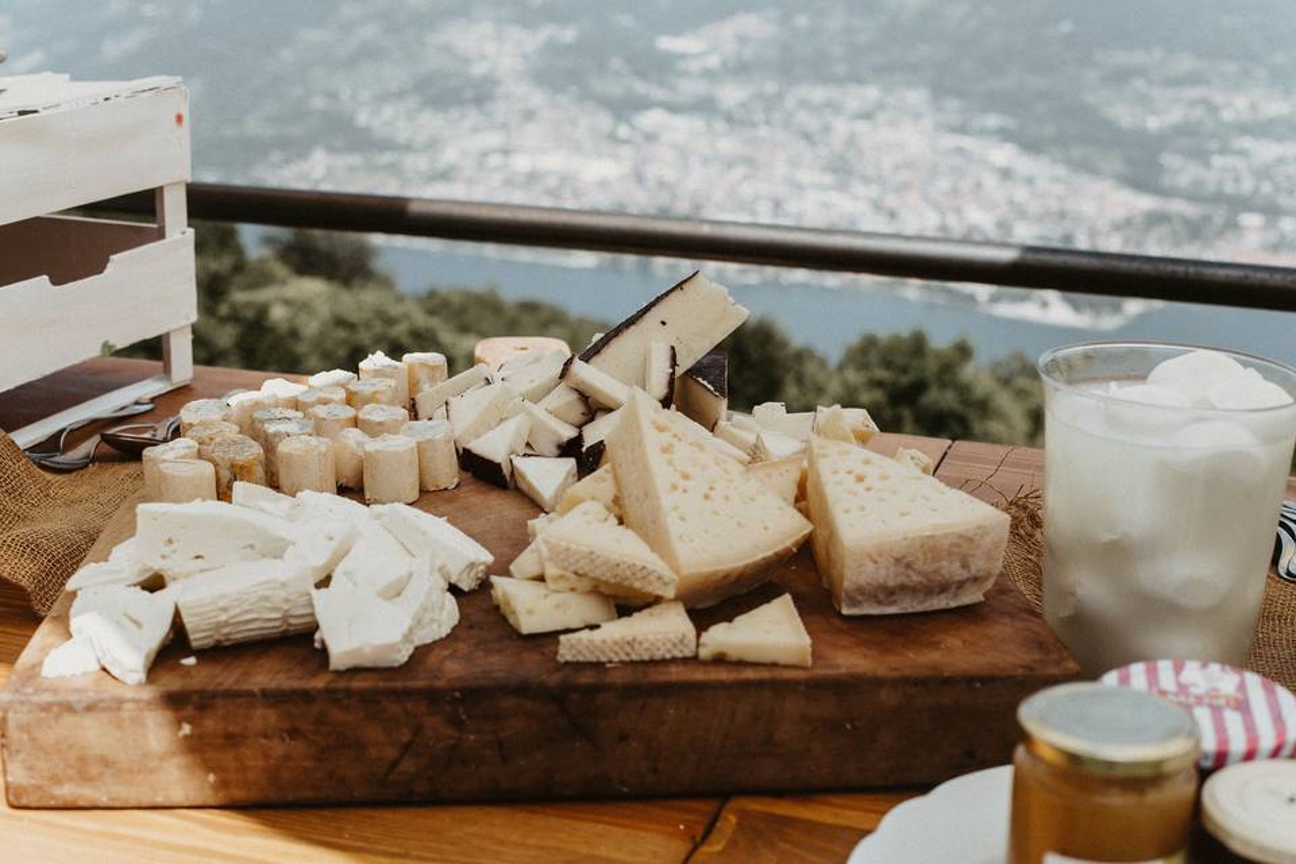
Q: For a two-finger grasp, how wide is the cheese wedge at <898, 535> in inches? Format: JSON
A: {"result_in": 4.4}
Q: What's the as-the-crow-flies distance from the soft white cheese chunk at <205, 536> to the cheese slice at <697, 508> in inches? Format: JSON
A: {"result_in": 10.4}
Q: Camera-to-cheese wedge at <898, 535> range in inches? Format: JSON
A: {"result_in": 41.0}
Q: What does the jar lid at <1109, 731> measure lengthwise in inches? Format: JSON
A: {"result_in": 2.8}
